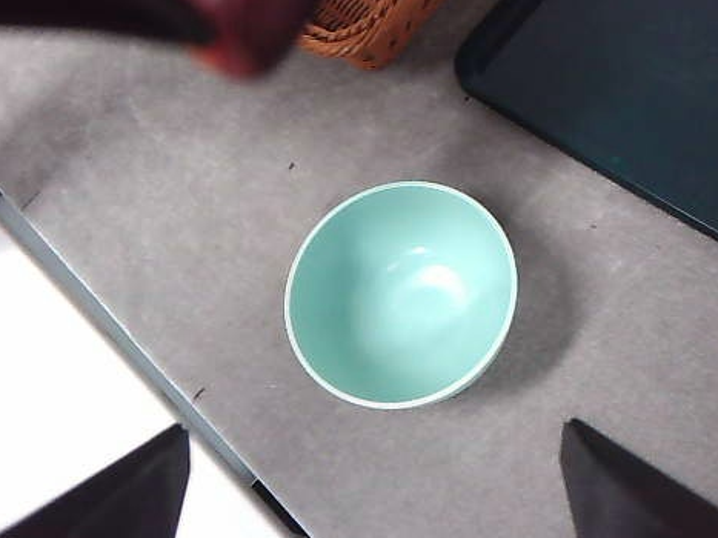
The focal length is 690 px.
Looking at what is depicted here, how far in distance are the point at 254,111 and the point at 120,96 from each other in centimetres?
12.0

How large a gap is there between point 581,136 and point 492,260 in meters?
0.104

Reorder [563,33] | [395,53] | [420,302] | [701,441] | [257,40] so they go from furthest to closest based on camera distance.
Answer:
[395,53], [563,33], [420,302], [701,441], [257,40]

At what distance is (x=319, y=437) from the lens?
1.269 feet

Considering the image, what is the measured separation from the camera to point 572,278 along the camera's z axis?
14.73 inches

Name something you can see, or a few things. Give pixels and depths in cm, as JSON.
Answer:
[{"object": "bowl", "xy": [402, 297], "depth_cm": 39.7}, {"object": "dark tray", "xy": [671, 82], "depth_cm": 39.4}]

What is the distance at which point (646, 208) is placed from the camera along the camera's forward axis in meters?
0.375

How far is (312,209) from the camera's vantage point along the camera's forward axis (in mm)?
444

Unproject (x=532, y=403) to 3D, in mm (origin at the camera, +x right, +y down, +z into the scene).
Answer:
(90, 70, 357)

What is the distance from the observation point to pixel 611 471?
99 mm

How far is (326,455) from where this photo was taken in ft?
1.250

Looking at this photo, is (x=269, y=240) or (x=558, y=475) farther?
(x=269, y=240)

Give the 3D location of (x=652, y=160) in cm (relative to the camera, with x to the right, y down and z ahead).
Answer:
(16.1, -6.0, 38.0)

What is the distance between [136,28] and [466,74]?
0.914 ft

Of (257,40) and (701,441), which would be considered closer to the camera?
(257,40)

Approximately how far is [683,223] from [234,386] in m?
0.268

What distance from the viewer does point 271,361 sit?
414 mm

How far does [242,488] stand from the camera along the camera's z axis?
1.277ft
